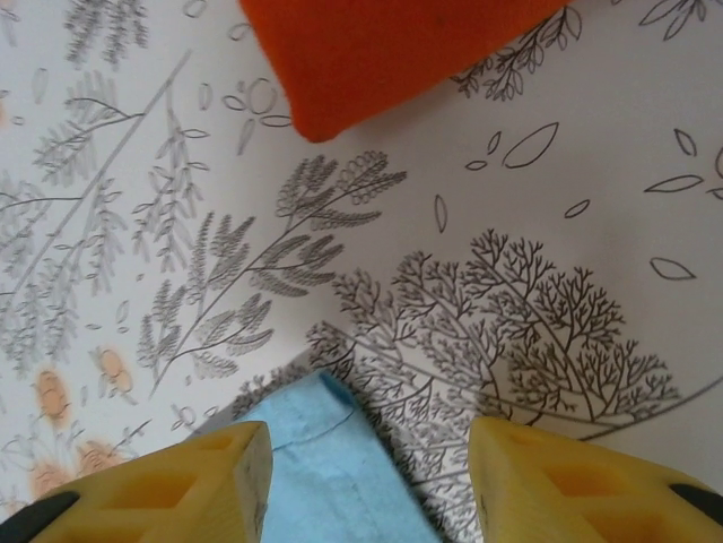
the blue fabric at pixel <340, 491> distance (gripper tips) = 31 mm
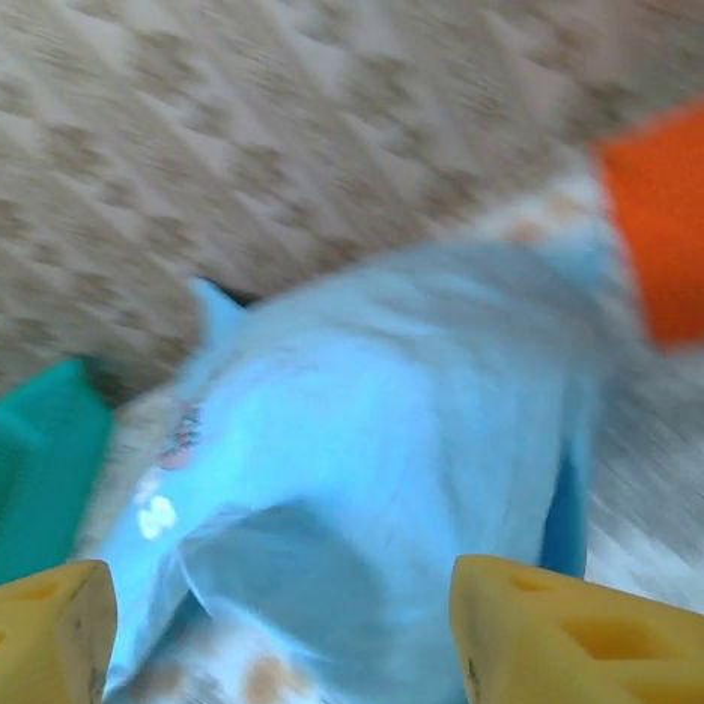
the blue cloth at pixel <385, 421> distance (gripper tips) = 204 mm
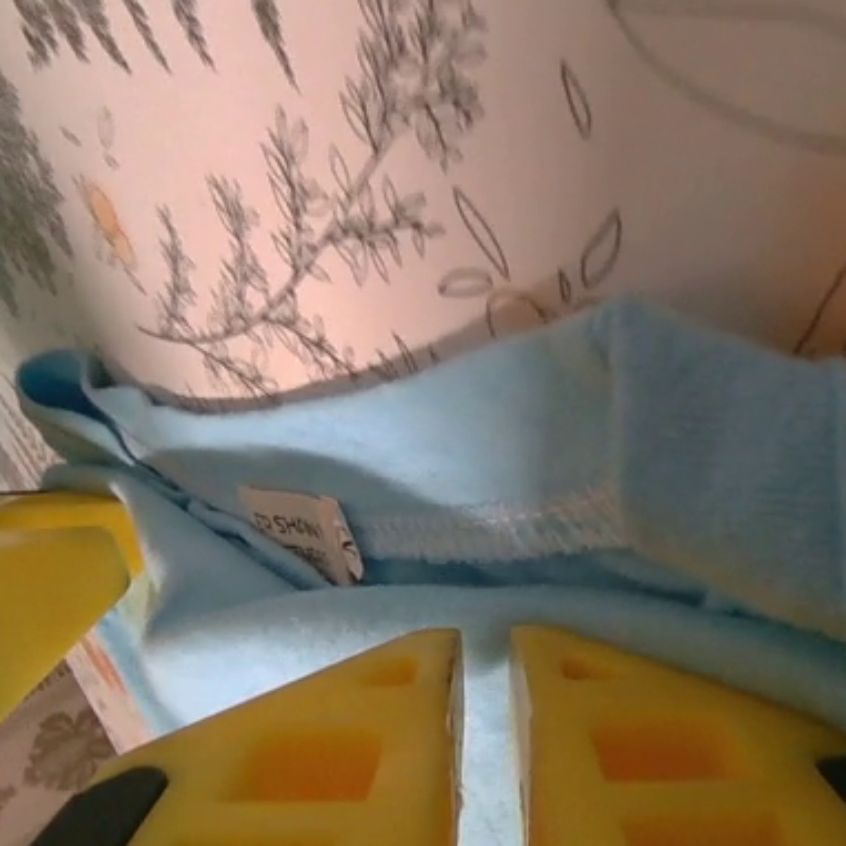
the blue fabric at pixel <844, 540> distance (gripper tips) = 44 mm
